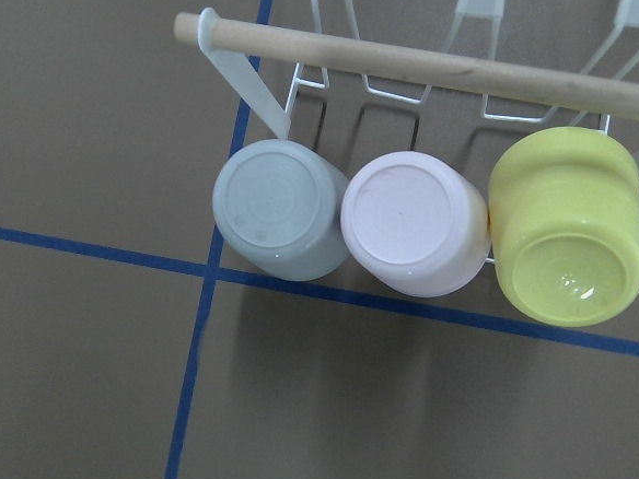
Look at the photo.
Prompt: Is the separation between pixel (x=0, y=151) and the camera under 20 centimetres?
[A] Yes [B] No
Response: [B] No

Prompt: From this vantage point, how far off is pixel (x=256, y=259)?
[A] 15.5 centimetres [B] 23.0 centimetres
Response: [B] 23.0 centimetres

Prompt: How far is pixel (x=531, y=405) from me, looking through this camera?
[A] 35.1 centimetres [B] 127.7 centimetres [C] 18.4 centimetres [D] 67.0 centimetres
Response: [A] 35.1 centimetres

Prompt: How far is pixel (x=217, y=386) from me, looking through this camera?
[A] 38.8 centimetres [B] 27.3 centimetres [C] 55.2 centimetres
Response: [A] 38.8 centimetres

